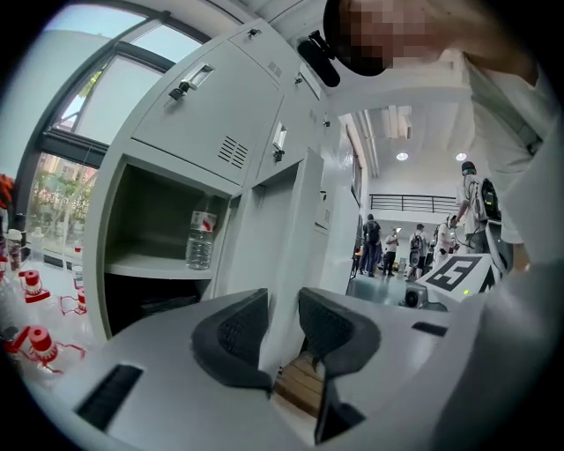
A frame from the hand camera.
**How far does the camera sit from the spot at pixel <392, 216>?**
Approx. 198 inches.

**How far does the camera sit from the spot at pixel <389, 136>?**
Approx. 147 inches.

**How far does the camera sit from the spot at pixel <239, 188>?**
Approx. 12 inches.

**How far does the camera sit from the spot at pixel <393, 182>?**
Approx. 197 inches.

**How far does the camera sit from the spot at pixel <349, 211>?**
Approx. 36 inches.

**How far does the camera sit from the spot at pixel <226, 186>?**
Approx. 11 inches.

